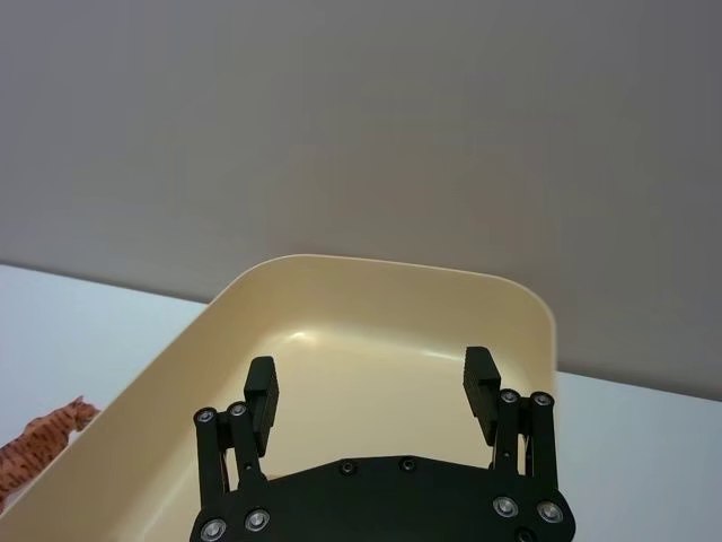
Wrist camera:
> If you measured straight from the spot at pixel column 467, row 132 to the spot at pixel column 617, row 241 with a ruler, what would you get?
11.9 centimetres
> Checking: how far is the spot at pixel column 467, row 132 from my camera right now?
27.6 centimetres
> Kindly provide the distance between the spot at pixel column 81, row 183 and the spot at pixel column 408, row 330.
35.0 centimetres
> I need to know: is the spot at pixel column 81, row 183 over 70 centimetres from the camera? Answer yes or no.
no
